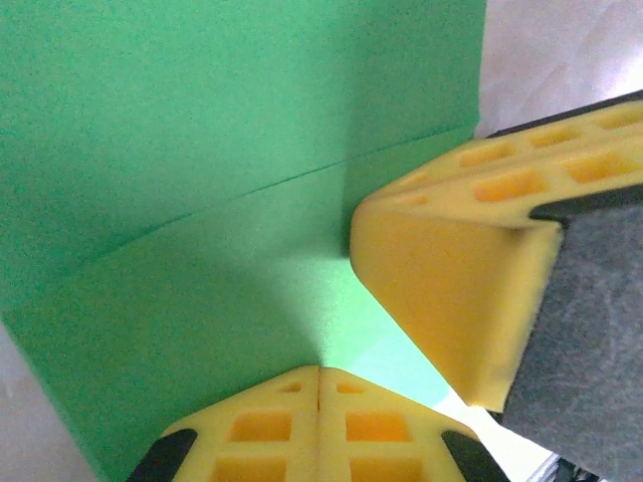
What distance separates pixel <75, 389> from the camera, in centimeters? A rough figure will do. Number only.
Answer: 6
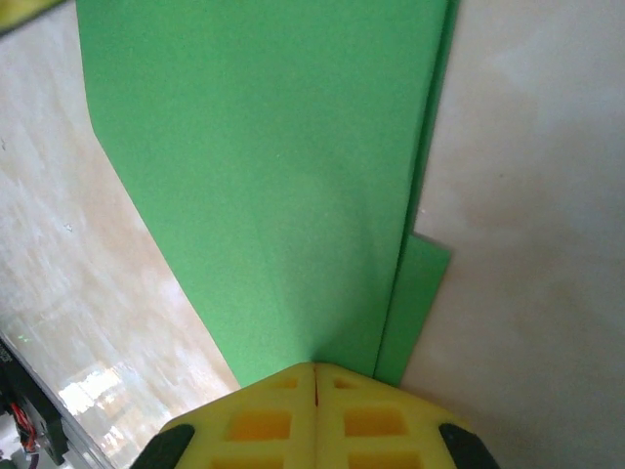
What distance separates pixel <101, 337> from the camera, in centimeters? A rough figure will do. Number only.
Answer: 18
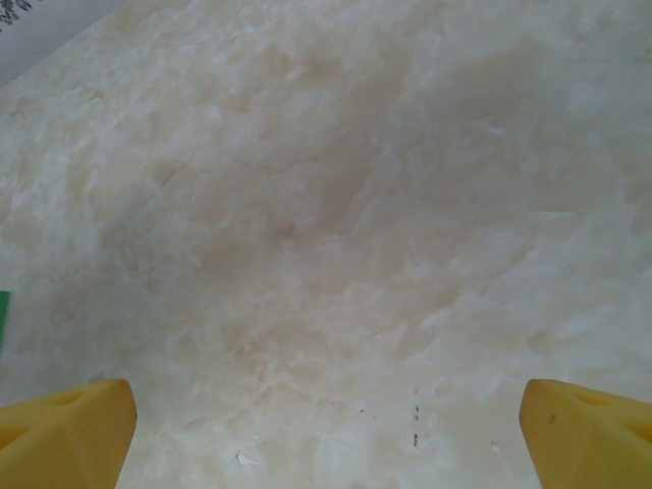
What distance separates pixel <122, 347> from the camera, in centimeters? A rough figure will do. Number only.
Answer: 33
